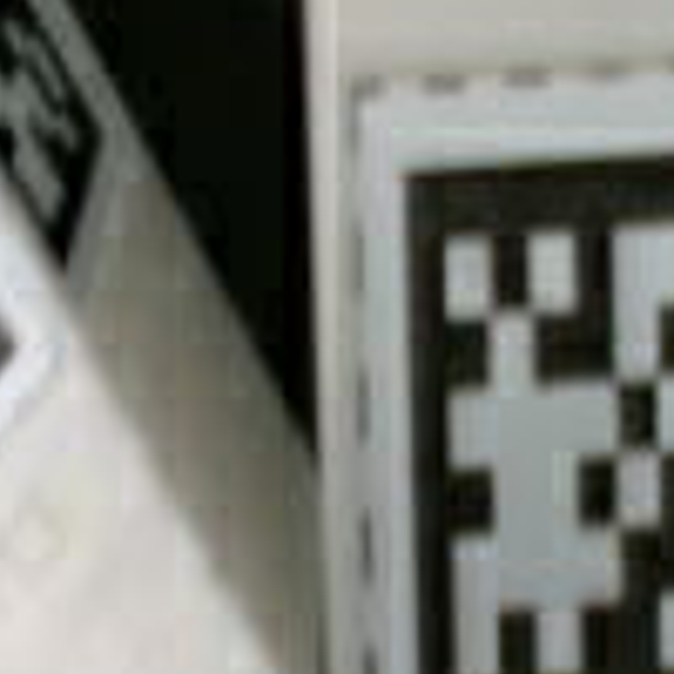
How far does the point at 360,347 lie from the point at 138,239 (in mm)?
64

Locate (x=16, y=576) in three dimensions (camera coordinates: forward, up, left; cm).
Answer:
(11.9, -1.4, 3.3)

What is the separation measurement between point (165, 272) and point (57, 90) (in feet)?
0.05

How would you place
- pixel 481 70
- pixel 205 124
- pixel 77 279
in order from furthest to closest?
pixel 205 124 → pixel 77 279 → pixel 481 70

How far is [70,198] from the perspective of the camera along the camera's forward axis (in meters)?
0.12

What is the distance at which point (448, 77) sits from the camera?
6.7 cm

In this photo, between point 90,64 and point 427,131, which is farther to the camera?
point 90,64

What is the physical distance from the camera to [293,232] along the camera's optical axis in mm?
140

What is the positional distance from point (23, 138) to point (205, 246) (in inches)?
1.14

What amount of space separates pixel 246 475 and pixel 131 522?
0.02m

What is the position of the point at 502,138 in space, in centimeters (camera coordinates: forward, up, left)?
(6.7, 0.7, -1.0)

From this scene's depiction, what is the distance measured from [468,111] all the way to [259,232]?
0.07 m

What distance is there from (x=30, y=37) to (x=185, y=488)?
0.107 feet

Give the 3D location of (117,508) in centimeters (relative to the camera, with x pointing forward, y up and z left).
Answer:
(11.6, -1.0, 2.3)

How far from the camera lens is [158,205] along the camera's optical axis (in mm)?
135

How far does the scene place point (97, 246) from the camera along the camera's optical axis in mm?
121

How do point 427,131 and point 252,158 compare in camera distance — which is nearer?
point 427,131

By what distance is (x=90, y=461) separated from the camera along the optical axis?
11.5cm

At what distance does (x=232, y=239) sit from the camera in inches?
5.53

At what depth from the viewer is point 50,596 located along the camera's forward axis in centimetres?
11.9

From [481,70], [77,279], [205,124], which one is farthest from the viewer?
[205,124]

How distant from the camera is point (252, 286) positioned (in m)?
0.14

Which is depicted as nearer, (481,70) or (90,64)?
(481,70)
